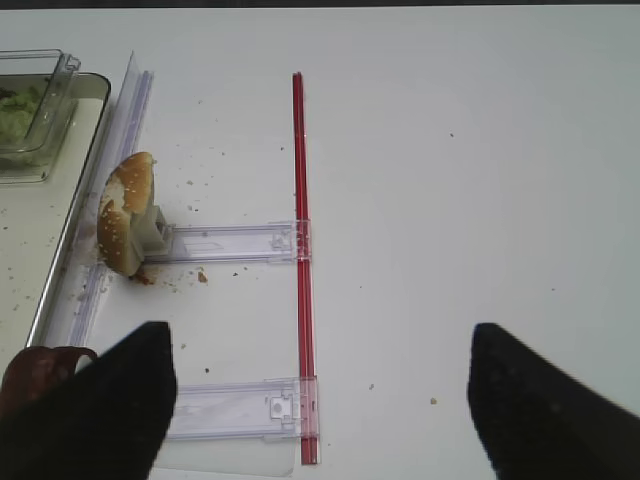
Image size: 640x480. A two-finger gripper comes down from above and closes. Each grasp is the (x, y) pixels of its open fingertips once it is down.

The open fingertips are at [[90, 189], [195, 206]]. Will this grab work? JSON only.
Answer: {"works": true}

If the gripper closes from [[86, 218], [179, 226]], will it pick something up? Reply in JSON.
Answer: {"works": true}

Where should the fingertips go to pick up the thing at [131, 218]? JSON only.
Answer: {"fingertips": [[79, 207], [190, 225]]}

